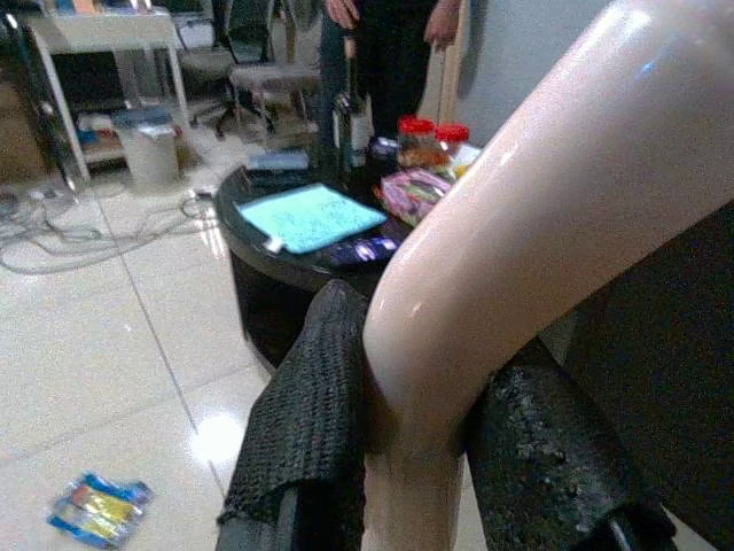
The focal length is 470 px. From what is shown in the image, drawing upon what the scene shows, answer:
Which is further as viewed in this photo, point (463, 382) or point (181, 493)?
point (181, 493)

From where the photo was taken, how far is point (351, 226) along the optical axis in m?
0.91

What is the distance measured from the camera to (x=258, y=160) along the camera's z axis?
1089 millimetres

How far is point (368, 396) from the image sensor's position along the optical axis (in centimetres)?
7.6

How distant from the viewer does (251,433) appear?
0.206ft

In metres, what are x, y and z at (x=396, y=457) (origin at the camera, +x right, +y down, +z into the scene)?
(0.005, 0.031, 0.079)

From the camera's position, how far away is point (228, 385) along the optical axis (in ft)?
3.67

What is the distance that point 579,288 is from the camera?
0.209ft

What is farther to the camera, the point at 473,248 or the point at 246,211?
the point at 246,211

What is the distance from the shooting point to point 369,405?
76 mm

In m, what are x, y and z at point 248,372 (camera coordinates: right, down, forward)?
(-0.292, 0.246, 1.153)

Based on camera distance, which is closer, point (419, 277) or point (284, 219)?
point (419, 277)

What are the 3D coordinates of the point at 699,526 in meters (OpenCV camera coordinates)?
(0.590, 0.450, 0.839)

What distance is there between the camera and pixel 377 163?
3.895 ft

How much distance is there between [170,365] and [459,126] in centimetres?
91.9

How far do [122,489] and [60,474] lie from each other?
0.457 feet

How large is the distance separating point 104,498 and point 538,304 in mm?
1047

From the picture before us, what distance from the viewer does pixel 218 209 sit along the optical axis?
3.188 ft

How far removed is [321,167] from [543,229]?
110.6 cm

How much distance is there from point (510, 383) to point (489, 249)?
0.02 meters

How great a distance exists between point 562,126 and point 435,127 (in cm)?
113.6
